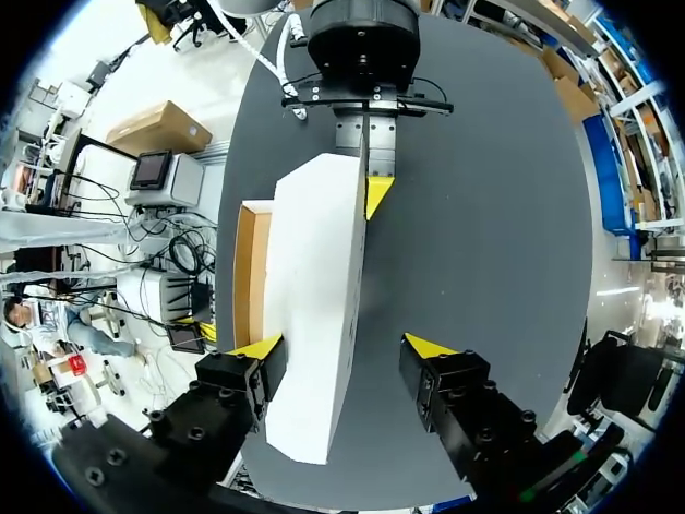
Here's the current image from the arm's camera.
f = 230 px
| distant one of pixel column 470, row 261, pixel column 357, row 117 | pixel column 470, row 261 |
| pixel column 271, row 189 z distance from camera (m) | 0.29 |
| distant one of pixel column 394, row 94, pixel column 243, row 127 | pixel column 243, row 127 |
